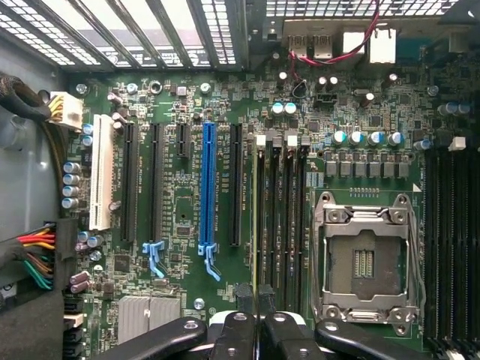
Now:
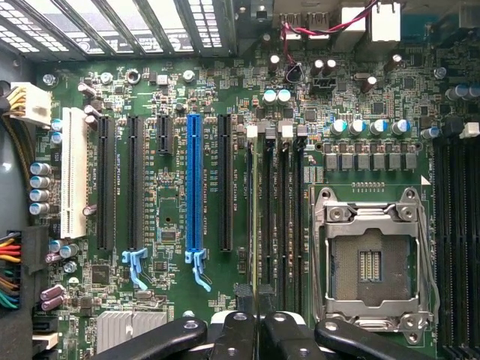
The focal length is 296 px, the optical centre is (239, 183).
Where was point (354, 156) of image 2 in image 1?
[352, 164]
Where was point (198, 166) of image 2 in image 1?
[212, 169]
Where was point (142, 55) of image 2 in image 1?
[164, 68]
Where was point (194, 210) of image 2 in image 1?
[207, 208]
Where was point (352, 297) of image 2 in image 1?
[346, 291]
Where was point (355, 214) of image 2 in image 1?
[352, 216]
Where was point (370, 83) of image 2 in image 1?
[368, 99]
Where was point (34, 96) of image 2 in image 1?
[69, 103]
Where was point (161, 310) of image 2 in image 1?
[175, 296]
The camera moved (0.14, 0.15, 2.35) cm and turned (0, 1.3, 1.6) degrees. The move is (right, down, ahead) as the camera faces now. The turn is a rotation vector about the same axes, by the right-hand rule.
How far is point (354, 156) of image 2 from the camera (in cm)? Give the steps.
Same point in image 1: (352, 164)
Lens distortion: small
Without the rotation = (352, 164) rotated by (0, -1.3, -1.6) degrees = (344, 161)
Shift in x = 344 - 354 = -10 px
Pixels from centre = 344 - 239 = 105 px
Depth = (focal length × move right - pixels from centre × move ahead) / shift = (296 × 0.14 - 105 × 2.35) / (-10) = (41.44 - 246.75) / (-10) = -205.31 / (-10) = 20.5 cm
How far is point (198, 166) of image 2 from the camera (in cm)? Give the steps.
Same point in image 1: (212, 169)
Lens distortion: small
Without the rotation = (212, 169) rotated by (0, -1.3, -1.6) degrees = (205, 170)
Shift in x = 205 - 198 = 7 px, too small to triangulate
Depth ≈ 19.7 cm
